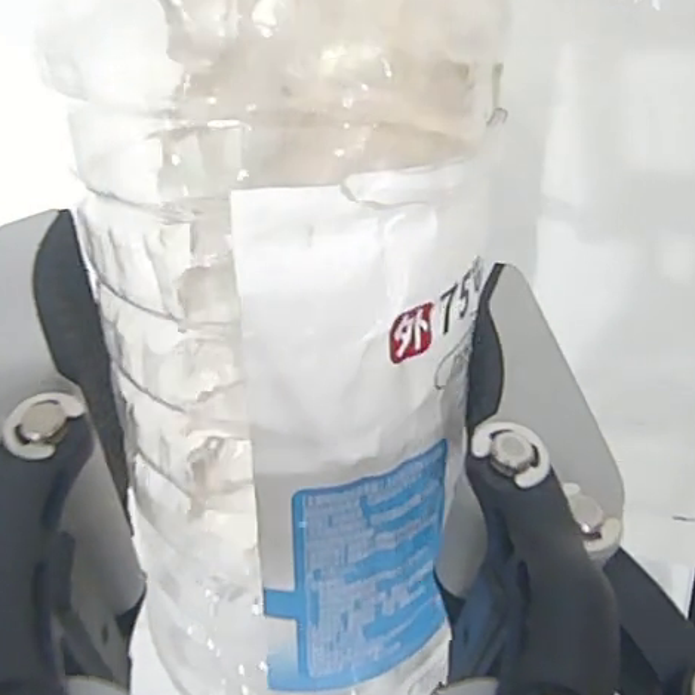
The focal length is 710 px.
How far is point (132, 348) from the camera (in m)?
0.10
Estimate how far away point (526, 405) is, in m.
0.10
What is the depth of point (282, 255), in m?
0.09
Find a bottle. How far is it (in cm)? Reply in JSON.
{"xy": [271, 52], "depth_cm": 7.9}
